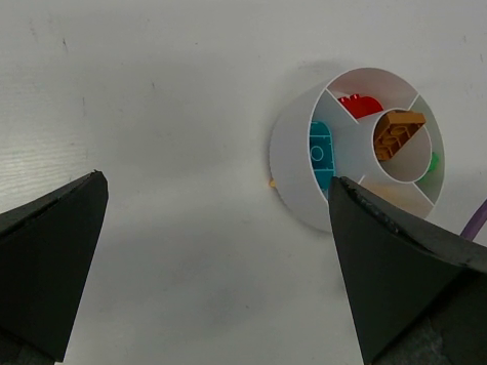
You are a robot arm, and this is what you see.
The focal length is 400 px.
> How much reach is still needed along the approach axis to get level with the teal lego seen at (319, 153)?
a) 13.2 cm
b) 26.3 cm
a
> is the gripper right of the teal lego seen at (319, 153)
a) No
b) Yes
a
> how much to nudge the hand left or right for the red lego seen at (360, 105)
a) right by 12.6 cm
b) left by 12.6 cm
a
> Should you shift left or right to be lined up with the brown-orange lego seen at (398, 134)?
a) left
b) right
b
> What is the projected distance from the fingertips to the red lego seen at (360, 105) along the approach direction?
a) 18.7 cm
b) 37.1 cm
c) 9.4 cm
a
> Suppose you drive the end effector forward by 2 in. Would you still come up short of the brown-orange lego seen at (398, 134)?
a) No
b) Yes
b
